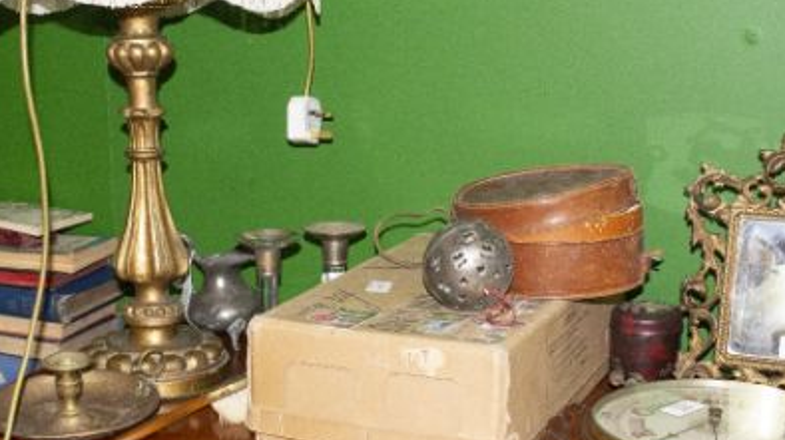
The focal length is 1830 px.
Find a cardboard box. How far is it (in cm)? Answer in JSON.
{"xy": [415, 379], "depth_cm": 165.7}
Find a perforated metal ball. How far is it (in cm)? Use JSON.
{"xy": [467, 265], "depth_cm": 171.6}
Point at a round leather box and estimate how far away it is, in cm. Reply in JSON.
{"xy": [564, 227], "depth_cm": 177.0}
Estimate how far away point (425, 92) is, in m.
2.059
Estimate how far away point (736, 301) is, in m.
1.850
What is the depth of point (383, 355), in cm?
166.2
